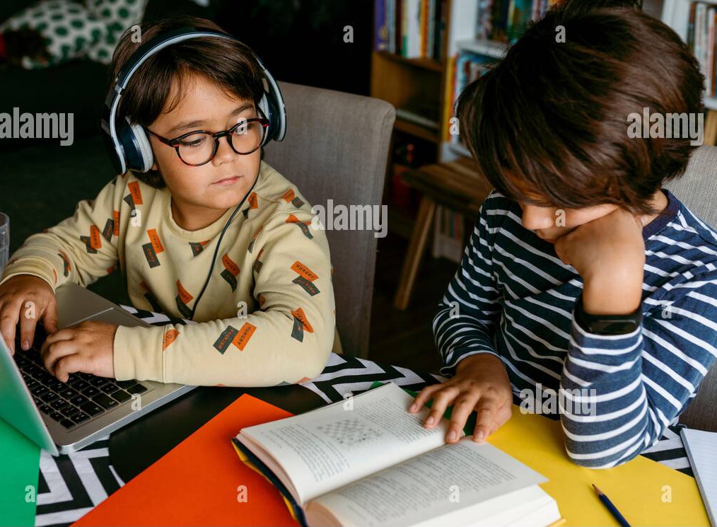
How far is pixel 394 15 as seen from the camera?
9.26 ft

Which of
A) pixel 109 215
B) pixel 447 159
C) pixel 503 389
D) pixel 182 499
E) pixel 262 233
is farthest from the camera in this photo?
pixel 447 159

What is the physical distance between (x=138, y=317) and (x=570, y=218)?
2.02 ft

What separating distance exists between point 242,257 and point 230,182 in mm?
119

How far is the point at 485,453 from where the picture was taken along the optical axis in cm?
81

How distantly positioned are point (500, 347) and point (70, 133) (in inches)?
125

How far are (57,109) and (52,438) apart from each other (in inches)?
125

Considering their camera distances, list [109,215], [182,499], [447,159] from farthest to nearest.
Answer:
[447,159], [109,215], [182,499]

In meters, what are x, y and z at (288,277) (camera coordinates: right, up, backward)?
(-0.10, -0.02, -1.08)

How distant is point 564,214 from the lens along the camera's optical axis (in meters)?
0.85

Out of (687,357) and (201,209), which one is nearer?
(687,357)

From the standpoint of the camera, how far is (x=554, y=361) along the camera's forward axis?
1.06m

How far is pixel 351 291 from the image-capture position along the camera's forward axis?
147 cm

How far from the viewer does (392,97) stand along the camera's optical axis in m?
3.07

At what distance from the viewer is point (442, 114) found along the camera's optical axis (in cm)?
276

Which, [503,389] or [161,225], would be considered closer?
[503,389]

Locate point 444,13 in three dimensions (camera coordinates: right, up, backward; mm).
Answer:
(303, 881, -2739)

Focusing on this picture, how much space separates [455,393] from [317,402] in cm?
17

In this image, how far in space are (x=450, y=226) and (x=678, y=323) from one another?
6.70 feet

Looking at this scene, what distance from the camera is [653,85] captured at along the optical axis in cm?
77

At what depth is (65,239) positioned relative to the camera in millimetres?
1310

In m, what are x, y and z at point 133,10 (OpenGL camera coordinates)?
(-1.11, 1.25, -3.82)

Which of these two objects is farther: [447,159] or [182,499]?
[447,159]
